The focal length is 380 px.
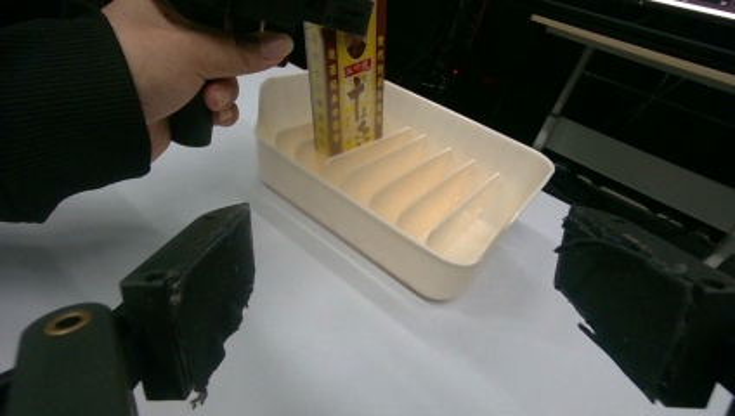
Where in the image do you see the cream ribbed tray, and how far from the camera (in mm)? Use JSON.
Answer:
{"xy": [416, 186], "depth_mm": 311}

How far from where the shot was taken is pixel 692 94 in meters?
1.401

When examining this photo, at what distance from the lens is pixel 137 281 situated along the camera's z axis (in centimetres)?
6.1

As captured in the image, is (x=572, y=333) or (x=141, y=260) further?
(x=572, y=333)

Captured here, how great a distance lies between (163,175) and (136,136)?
172 millimetres

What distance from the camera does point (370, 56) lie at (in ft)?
0.937

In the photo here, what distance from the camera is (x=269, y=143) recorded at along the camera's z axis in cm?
31.6

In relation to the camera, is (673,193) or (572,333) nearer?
(572,333)

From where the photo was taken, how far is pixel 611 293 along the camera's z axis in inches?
2.96

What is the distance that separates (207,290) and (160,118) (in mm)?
161

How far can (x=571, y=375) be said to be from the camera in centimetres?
25.8

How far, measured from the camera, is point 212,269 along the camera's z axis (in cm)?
7.3

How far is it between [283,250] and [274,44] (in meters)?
0.152

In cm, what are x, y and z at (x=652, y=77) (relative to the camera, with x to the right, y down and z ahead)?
(111.0, -50.7, 145.2)

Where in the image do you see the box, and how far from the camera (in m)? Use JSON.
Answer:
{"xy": [347, 78], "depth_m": 0.281}

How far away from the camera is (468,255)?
32.8 cm

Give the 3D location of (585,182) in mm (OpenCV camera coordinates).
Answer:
(1121, -127, 1927)

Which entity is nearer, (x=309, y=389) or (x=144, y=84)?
(x=144, y=84)

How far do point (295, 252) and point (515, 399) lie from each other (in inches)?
7.21
